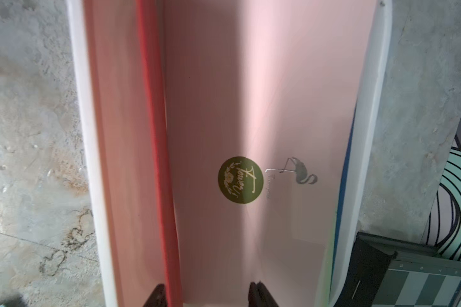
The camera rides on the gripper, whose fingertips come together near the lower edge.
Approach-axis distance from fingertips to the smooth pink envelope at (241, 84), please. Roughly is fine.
7 cm forward.
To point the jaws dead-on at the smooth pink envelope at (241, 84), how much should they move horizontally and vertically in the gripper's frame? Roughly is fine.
It's 2 cm right and 8 cm up in the gripper's frame.
